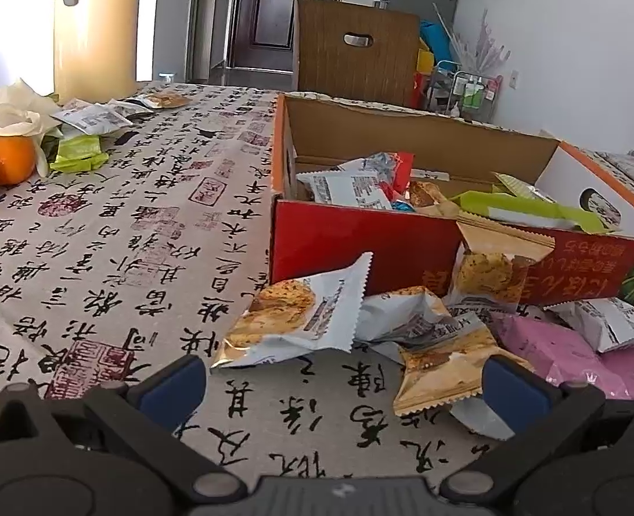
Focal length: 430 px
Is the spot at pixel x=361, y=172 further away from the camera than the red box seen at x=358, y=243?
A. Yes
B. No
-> A.
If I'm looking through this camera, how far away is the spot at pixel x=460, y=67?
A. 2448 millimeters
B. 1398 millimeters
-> A.
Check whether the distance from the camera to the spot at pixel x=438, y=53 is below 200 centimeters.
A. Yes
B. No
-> B.
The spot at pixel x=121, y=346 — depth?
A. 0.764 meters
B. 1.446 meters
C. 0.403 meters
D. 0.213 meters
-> D.
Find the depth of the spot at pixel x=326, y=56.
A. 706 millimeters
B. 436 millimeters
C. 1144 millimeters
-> C.
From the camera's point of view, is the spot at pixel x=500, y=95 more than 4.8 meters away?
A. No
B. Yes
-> A.
